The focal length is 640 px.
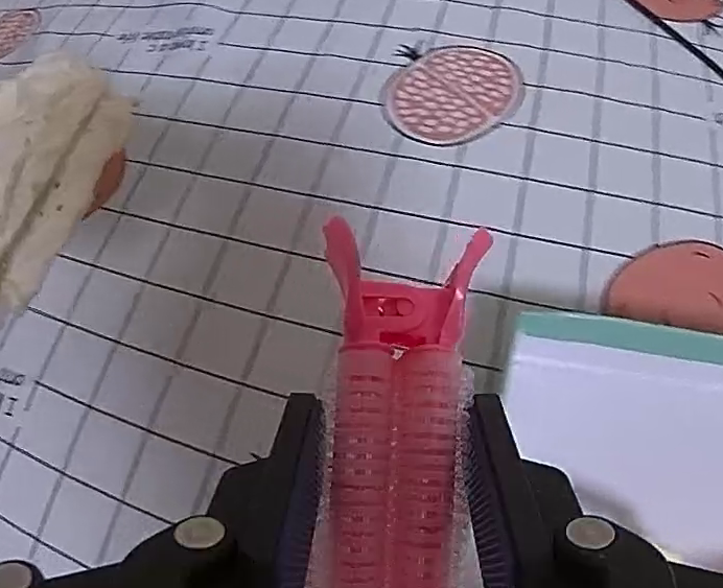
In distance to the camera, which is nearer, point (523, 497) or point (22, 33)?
point (523, 497)

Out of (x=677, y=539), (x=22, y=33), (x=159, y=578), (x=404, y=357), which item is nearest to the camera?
(x=159, y=578)

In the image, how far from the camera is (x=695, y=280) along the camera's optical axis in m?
0.233

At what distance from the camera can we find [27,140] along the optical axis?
13.0 cm

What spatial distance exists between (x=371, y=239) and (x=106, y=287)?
116mm

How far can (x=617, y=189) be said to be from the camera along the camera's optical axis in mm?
257

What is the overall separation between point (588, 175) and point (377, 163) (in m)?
0.093

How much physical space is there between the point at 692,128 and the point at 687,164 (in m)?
0.024

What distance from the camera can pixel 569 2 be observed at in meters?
0.319

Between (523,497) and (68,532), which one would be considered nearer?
(523,497)

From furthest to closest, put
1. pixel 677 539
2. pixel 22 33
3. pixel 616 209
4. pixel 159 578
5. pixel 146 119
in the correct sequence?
pixel 22 33 → pixel 146 119 → pixel 616 209 → pixel 677 539 → pixel 159 578

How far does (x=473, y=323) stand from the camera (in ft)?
0.777

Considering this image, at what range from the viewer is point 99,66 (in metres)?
0.338

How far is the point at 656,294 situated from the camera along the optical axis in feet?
0.764

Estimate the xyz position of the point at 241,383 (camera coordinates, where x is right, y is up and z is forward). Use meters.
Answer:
(-0.045, -0.034, 0.236)

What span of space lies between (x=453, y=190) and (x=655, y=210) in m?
0.087

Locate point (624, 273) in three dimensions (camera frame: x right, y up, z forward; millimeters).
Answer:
(103, 7, 239)

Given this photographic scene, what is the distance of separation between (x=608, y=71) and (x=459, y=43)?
0.079 m

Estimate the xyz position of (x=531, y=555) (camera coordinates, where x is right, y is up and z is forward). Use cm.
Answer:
(2.1, -3.4, 7.6)

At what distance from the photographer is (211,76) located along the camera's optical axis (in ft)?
1.049

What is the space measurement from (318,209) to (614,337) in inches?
5.23

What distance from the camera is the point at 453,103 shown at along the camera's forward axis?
29.1cm

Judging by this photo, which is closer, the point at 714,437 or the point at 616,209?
the point at 714,437
